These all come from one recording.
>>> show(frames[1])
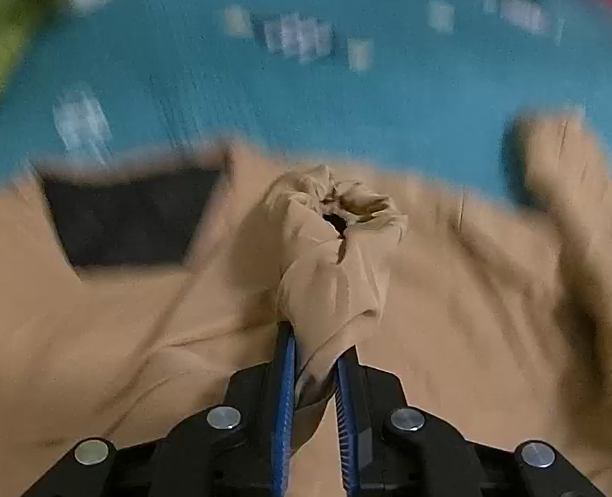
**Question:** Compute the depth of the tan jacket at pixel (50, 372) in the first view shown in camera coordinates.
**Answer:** Around 18.5 cm.

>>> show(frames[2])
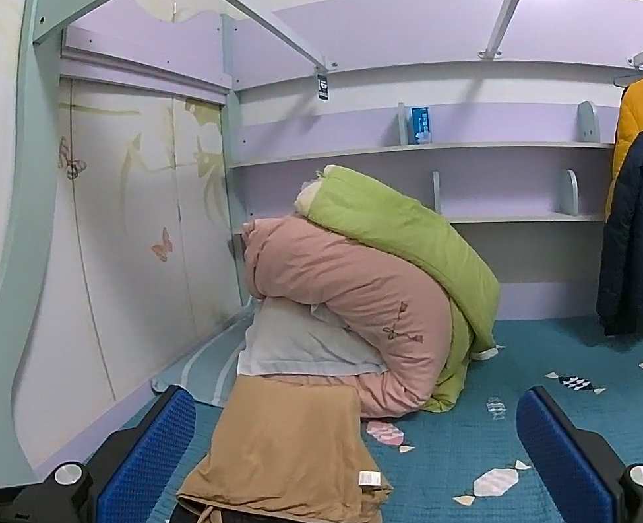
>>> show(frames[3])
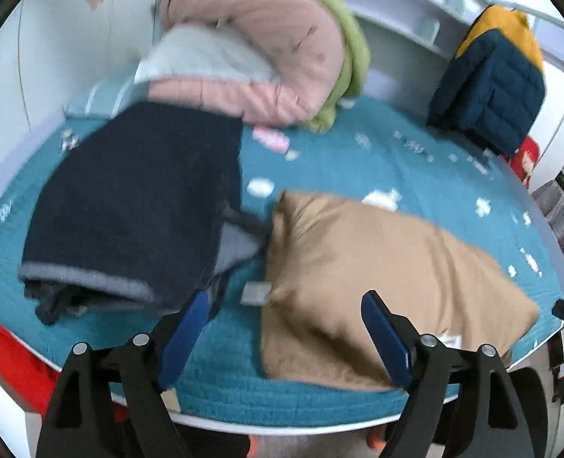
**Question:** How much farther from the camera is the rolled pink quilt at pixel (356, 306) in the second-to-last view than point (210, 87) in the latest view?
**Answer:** 45.5 cm.

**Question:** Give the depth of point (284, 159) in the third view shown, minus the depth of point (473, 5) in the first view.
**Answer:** -12.8 cm.

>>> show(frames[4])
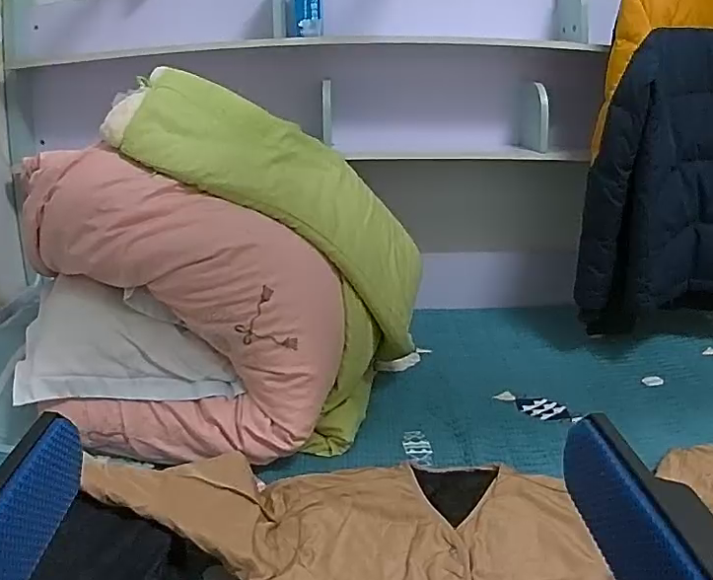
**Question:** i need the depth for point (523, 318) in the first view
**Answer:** Around 24.1 cm.

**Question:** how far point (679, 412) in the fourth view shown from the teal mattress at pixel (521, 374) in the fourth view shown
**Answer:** Around 32.6 cm.

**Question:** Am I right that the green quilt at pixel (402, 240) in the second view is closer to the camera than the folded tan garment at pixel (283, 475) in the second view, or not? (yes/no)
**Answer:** No.

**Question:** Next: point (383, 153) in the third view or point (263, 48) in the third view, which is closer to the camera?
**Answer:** Point (263, 48) in the third view.

